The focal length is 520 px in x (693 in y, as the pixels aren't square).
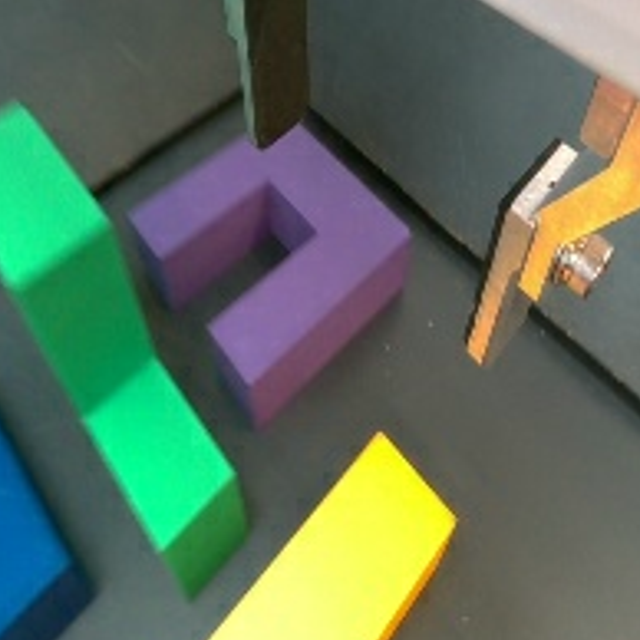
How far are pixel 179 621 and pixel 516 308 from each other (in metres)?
0.155

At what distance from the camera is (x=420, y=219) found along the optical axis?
30.0cm

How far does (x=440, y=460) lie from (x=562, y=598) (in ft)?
0.207

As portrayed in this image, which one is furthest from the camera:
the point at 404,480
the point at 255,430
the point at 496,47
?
the point at 496,47

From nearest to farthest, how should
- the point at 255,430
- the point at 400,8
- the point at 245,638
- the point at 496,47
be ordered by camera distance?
the point at 245,638
the point at 255,430
the point at 496,47
the point at 400,8

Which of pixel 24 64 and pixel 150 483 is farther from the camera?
pixel 24 64

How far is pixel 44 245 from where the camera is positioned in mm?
153

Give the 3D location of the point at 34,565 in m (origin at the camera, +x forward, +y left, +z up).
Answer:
(0.180, 0.098, -0.063)

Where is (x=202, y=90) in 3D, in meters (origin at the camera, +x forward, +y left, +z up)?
(0.332, 0.075, 0.110)

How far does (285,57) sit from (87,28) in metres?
0.190

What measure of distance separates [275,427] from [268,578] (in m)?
0.072

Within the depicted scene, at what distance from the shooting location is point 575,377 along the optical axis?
25.0cm

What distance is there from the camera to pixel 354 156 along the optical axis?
1.053 feet

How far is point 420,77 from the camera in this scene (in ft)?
0.966

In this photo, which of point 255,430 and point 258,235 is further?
point 258,235

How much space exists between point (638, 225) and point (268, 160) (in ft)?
0.606

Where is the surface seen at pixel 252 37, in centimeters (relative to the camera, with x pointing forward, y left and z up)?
(15.2, 2.0, 6.2)

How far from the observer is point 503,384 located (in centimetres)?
24.8

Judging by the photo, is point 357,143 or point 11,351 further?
point 357,143

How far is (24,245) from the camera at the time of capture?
153 millimetres

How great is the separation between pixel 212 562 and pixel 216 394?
64 mm

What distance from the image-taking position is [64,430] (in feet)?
0.777

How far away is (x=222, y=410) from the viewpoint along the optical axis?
0.242 metres
